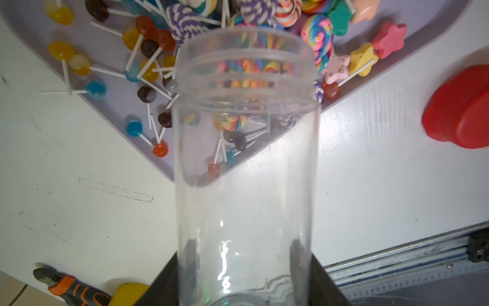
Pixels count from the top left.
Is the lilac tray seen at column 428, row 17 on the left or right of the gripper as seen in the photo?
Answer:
right
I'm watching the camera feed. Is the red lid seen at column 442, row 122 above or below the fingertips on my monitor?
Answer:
above
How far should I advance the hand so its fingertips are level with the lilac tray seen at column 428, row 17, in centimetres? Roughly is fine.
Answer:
11 centimetres
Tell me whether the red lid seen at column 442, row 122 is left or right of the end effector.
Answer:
right
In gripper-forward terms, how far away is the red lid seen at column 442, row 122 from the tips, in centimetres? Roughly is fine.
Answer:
10 centimetres
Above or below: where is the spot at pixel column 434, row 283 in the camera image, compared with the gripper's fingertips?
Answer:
below
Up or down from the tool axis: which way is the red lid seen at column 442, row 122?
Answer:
up
